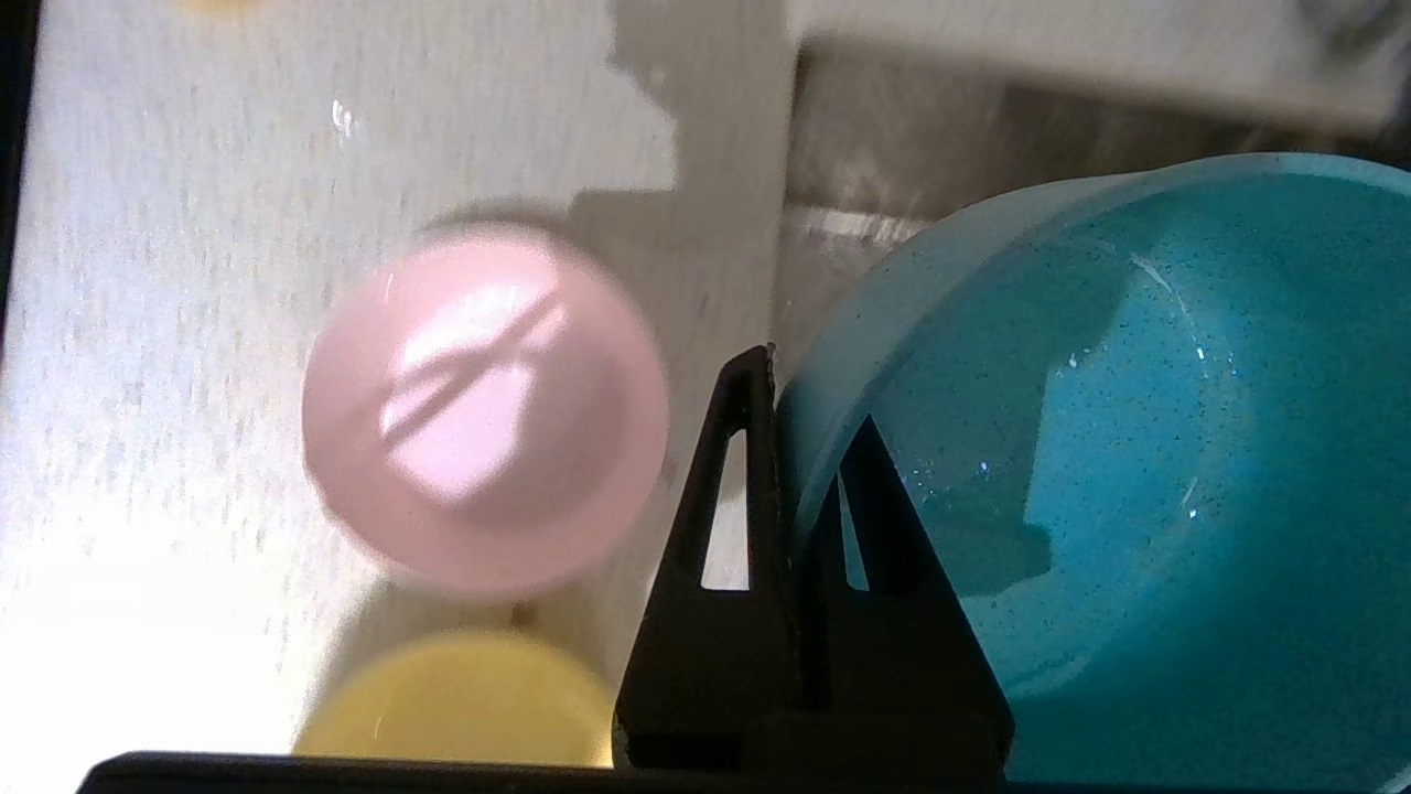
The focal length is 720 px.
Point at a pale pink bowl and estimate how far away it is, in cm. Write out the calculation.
Location: (487, 378)
Edge pixels: (362, 541), (617, 286)
Span in pixels = √((617 − 362)² + (541 − 286)²) = 361 px
True span ≈ 12.3 cm
Depth = focal length × true span ÷ span in pixels = 720 × 12.3 ÷ 361 = 24.5 cm
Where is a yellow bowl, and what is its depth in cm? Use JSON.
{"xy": [477, 696], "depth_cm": 27.6}
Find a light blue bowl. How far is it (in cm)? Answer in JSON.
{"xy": [1119, 354], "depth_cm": 14.8}
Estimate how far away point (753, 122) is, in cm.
29.6
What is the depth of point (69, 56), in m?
0.25
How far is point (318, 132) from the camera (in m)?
0.26
